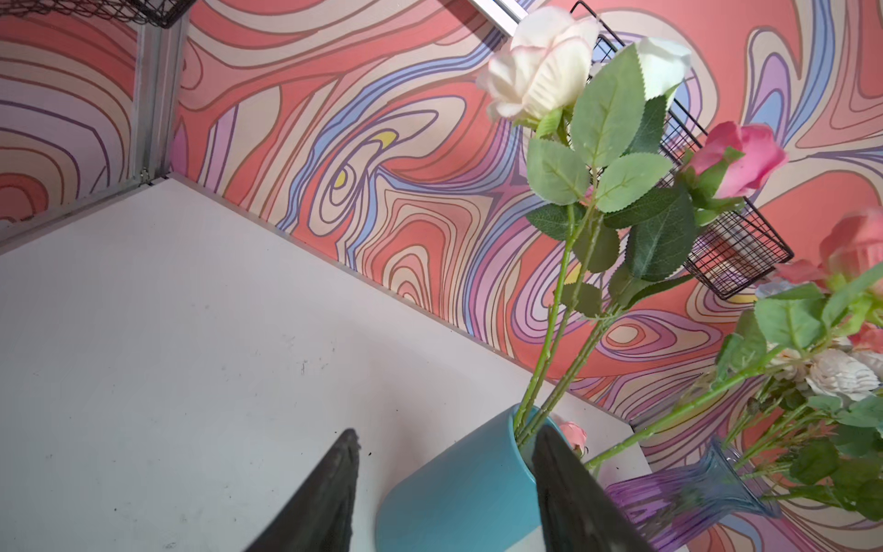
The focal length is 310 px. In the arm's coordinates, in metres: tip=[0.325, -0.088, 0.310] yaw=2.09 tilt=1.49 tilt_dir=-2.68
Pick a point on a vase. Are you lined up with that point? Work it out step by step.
Vase: at (459, 488)
Where the gripper would land if it went straight down: below the picture
Gap right in the picture ≈ 0.117 m
Gap up in the picture ≈ 0.072 m
Picture right, in the arm's axes = (cos(yaw), sin(yaw)) = (cos(2.09), sin(2.09)) = (-0.496, 0.868)
Picture up, in the arm's axes = (-sin(yaw), cos(yaw)) = (-0.868, -0.496)
Move = gap right × picture right + gap up × picture up = 0.117 × (-0.496, 0.868) + 0.072 × (-0.868, -0.496) = (-0.121, 0.066) m
Target = tip + move = (0.325, -0.088) + (-0.121, 0.066) = (0.204, -0.022) m
Distance to move = √((-0.121)² + 0.066²) = 0.138 m
Lined up (within 0.02 m)? 0.138 ≥ 0.02, so no
